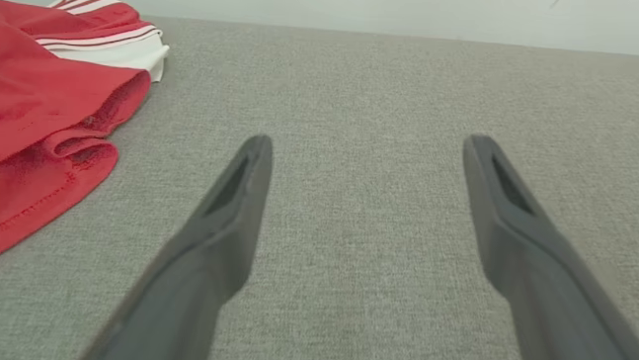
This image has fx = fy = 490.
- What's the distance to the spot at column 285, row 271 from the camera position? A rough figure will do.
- approx. 23 centimetres
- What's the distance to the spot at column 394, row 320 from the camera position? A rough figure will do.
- approx. 22 centimetres
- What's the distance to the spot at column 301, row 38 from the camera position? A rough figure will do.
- approx. 41 centimetres
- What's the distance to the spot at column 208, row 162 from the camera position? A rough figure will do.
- approx. 28 centimetres
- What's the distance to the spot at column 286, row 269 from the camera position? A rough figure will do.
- approx. 23 centimetres
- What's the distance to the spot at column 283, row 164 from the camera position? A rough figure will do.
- approx. 28 centimetres
